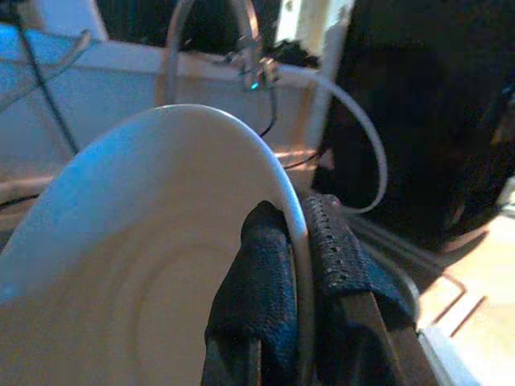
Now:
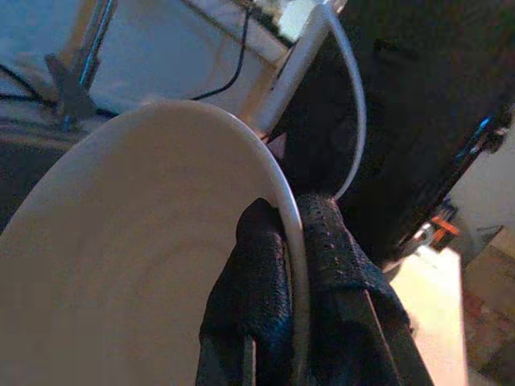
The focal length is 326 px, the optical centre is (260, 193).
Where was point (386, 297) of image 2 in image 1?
on the gripper
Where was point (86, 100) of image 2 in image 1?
hidden
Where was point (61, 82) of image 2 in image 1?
hidden
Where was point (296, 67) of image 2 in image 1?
[322, 93]
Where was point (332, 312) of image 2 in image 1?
on the gripper
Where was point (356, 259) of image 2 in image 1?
on the gripper
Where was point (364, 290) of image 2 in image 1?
on the gripper
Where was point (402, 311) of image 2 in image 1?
on the gripper
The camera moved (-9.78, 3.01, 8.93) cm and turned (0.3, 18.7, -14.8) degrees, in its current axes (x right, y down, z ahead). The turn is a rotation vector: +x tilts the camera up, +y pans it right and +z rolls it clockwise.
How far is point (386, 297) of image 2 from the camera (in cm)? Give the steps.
In image 1: it moves with the camera, so can't triangulate
Estimated depth ≈ 6.0 cm
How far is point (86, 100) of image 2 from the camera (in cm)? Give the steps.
In image 1: hidden, so can't triangulate
Estimated depth ≈ 35.4 cm
